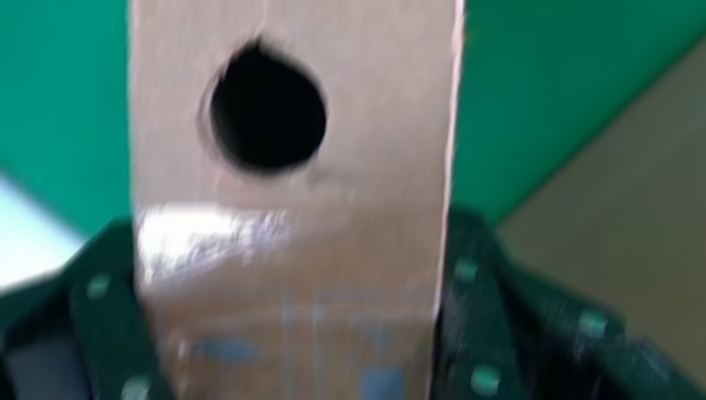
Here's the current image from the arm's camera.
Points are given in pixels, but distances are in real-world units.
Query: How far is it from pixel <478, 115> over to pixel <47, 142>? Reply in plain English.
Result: I get 24.1 cm.
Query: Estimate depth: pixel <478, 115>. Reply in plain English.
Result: Maybe 35.4 cm.
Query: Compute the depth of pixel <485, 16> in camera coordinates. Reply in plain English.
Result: Around 33.6 cm.
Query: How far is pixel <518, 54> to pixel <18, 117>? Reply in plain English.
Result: Looks like 27.5 cm.
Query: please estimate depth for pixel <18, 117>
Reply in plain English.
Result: Pixel <18, 117> sits about 37.9 cm away.
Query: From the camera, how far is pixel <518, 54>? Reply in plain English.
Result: Looks like 34.2 cm.
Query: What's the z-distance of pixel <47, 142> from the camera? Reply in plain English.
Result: Roughly 38.4 cm.
